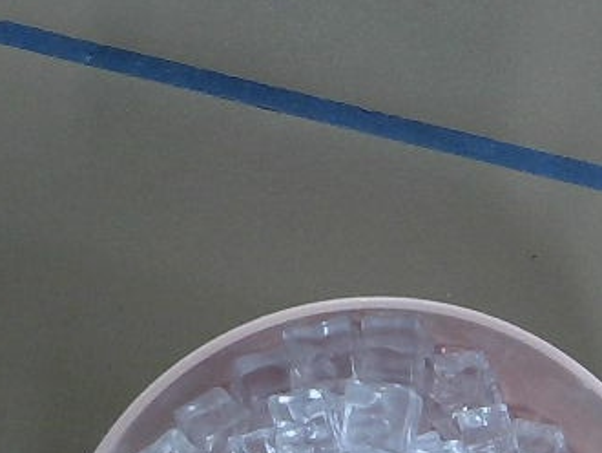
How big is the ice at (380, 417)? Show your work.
Real size ≈ 2.6 cm
Edge pixels: (341, 415), (416, 420)
Size in the image = √((416 - 341)² + (420 - 415)²) = 75 px
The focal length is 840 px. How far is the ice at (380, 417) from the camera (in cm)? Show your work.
Depth = focal length · real size / size in the image = 840 · 2.6 / 75 = 29.1 cm
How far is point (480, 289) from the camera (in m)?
0.352
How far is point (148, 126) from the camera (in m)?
0.355
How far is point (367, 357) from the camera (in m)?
0.291
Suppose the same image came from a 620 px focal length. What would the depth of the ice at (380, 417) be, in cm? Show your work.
Depth = focal length · real size / size in the image = 620 · 2.6 / 75 = 21.5 cm
